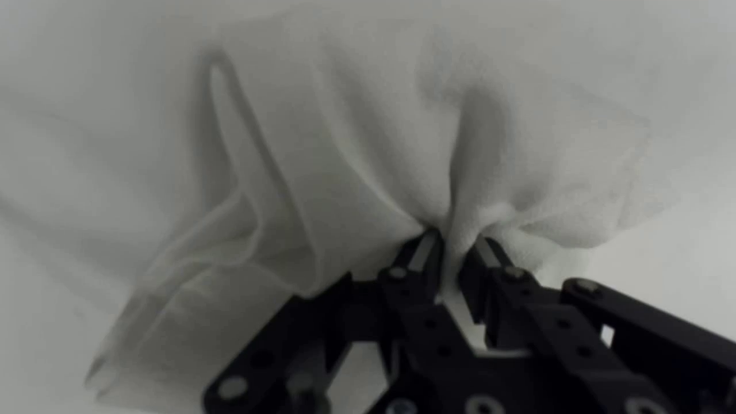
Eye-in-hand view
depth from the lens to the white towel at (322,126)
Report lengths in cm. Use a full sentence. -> Seen from the camera, the white towel at (322,126) lies at a depth of 14.1 centimetres.
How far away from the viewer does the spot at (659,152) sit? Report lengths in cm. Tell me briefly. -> The depth at the spot at (659,152) is 17.0 centimetres.
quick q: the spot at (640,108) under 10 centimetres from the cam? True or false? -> False
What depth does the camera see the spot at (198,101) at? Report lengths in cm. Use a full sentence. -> Along the camera's viewing axis, the spot at (198,101) is 13.9 centimetres out.
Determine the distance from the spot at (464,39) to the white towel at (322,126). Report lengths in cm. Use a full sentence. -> A straight line from the spot at (464,39) to the white towel at (322,126) would be 5.4 centimetres long.
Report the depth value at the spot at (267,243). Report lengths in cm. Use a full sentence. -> The spot at (267,243) appears at a camera distance of 15.2 centimetres.
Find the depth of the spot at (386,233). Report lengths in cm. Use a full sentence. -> The z-distance from the camera to the spot at (386,233) is 14.8 centimetres.
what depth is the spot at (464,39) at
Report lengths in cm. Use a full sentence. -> From where the picture was taken, the spot at (464,39) is about 13.7 centimetres away.
